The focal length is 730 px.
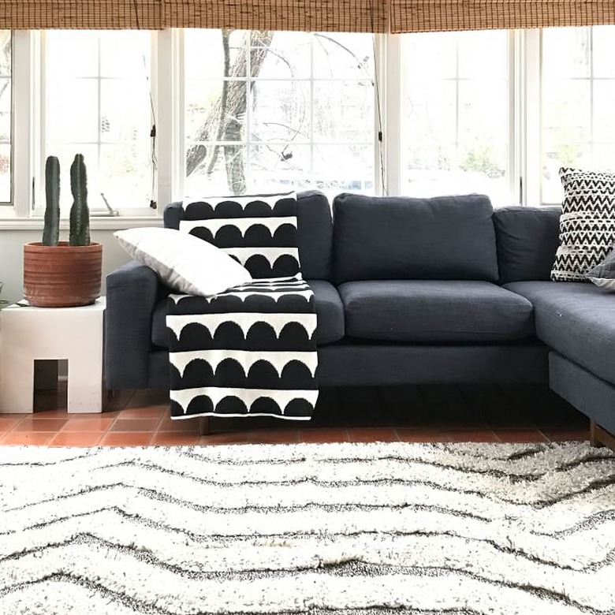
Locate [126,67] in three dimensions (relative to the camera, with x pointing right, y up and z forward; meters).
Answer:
(-0.95, 1.26, 3.86)

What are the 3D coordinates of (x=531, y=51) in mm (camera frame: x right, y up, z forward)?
(1184, 1356, 3893)

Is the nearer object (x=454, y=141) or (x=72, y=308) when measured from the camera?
(x=72, y=308)

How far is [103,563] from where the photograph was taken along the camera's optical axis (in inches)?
66.6

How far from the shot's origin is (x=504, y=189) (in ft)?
13.1

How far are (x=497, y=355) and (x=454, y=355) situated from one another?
6.7 inches

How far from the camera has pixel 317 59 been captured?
393 centimetres

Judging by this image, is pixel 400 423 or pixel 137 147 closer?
pixel 400 423

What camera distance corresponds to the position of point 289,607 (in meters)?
1.50

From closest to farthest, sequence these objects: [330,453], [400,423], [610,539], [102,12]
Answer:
[610,539]
[330,453]
[400,423]
[102,12]

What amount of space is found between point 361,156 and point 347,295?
1.26 m

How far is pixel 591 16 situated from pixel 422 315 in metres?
2.04

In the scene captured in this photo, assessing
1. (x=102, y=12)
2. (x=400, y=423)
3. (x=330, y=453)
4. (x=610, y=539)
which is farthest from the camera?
(x=102, y=12)

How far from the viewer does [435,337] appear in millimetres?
2846

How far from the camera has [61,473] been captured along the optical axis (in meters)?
2.30

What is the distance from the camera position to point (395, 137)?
3895mm

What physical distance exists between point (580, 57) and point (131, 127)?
2440mm

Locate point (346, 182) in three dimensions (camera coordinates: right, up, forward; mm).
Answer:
(211, 677, 3977)

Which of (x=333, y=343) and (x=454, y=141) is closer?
(x=333, y=343)

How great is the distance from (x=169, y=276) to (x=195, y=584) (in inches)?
56.7

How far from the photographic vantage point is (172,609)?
1.50 meters

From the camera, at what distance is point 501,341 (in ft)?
9.52

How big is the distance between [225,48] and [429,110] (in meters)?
1.14
